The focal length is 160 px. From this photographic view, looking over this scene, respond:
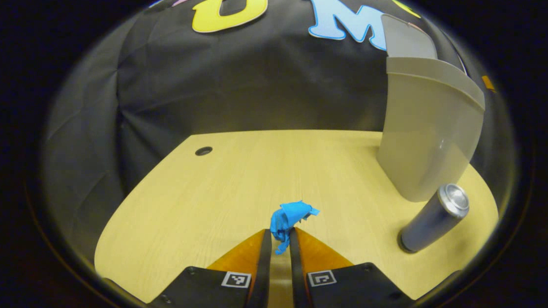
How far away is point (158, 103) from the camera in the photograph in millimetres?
516

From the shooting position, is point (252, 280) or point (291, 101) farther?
point (291, 101)

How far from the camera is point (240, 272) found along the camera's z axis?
0.211 feet

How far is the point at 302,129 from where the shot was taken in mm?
563

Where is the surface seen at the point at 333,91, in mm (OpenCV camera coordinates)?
(196, -242, 461)

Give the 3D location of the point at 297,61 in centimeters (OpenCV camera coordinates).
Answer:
(7.3, -34.6, 42.9)

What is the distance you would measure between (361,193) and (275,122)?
39.7cm

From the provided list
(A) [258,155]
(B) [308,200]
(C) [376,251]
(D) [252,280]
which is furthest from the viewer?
(A) [258,155]

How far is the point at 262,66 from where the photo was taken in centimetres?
44.3

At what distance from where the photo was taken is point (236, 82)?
0.478 metres

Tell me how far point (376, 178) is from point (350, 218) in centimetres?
15.0

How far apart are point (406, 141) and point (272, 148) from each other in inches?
13.65

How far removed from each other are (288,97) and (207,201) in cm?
43.1

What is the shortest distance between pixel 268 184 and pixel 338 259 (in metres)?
0.248

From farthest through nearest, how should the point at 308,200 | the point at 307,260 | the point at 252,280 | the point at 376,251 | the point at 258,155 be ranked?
the point at 258,155 → the point at 308,200 → the point at 376,251 → the point at 307,260 → the point at 252,280

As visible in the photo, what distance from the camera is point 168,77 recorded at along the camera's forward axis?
456 mm

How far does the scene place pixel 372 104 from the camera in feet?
1.490

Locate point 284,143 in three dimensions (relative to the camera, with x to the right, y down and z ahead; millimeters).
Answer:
(32, -36, 473)

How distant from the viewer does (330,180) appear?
314 mm

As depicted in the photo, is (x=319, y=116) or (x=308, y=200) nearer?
(x=308, y=200)

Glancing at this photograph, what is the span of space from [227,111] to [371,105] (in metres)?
0.520

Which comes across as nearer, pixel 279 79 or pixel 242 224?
pixel 242 224

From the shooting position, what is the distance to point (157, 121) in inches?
22.23
